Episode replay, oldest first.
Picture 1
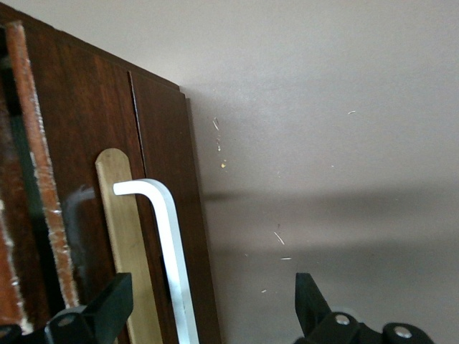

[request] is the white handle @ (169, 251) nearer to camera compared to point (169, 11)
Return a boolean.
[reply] True
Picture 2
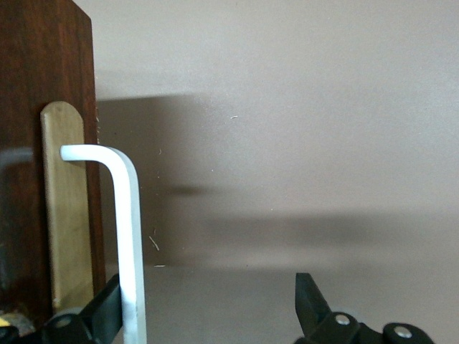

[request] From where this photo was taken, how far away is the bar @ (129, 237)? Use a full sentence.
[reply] The bar @ (129, 237) is at a depth of 131 millimetres.
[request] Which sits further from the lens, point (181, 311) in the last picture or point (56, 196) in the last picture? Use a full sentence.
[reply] Checking point (56, 196) in the last picture against point (181, 311) in the last picture, the farther from the camera turns out to be point (181, 311) in the last picture.
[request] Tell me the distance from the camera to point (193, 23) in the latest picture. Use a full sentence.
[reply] From the lens, point (193, 23) in the latest picture is about 264 millimetres away.
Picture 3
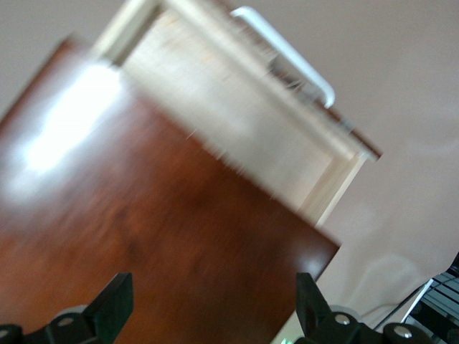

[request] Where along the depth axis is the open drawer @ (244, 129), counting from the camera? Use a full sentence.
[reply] Measured from the camera, the open drawer @ (244, 129) is 358 millimetres away.
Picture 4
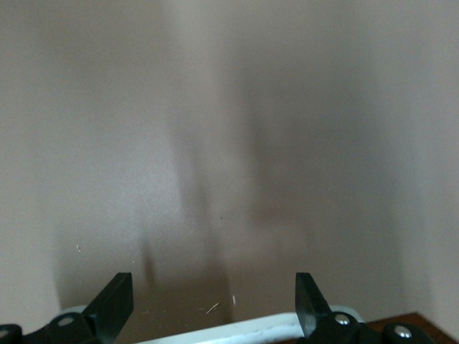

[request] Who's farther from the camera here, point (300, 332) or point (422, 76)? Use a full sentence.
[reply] Between point (300, 332) and point (422, 76), the greater distance from the camera belongs to point (422, 76).
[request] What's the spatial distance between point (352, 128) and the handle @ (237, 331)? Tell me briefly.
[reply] Straight-line distance, point (352, 128) to the handle @ (237, 331): 219 millimetres.
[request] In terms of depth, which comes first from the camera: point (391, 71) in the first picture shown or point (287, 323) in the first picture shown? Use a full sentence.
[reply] Of point (391, 71) in the first picture shown and point (287, 323) in the first picture shown, the camera is closer to point (391, 71) in the first picture shown.
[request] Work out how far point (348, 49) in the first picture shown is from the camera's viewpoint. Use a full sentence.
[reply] The distance between the lens and point (348, 49) in the first picture shown is 261 millimetres.
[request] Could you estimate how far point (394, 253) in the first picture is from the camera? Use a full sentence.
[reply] The distance from the camera to point (394, 253) in the first picture is 275 millimetres.
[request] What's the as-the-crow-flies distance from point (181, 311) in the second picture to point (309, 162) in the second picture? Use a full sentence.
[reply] Point (309, 162) in the second picture lies at a distance from point (181, 311) in the second picture of about 199 millimetres.
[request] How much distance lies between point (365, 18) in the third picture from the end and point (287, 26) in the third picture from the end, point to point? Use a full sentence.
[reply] A straight line from point (365, 18) in the third picture from the end to point (287, 26) in the third picture from the end would be 70 millimetres long.
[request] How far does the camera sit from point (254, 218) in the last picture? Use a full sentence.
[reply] Judging by eye, point (254, 218) in the last picture is 286 millimetres from the camera.
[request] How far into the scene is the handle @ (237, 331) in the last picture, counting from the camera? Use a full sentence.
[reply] The handle @ (237, 331) in the last picture is at a depth of 191 millimetres.
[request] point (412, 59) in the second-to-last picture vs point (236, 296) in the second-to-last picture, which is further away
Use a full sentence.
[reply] Between point (236, 296) in the second-to-last picture and point (412, 59) in the second-to-last picture, the one that lies farther from the camera is point (412, 59) in the second-to-last picture.
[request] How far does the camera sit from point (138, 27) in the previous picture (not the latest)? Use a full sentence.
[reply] From the lens, point (138, 27) in the previous picture (not the latest) is about 286 millimetres away.
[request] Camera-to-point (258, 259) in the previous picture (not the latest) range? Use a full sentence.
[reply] Seen from the camera, point (258, 259) in the previous picture (not the latest) lies at a depth of 298 millimetres.
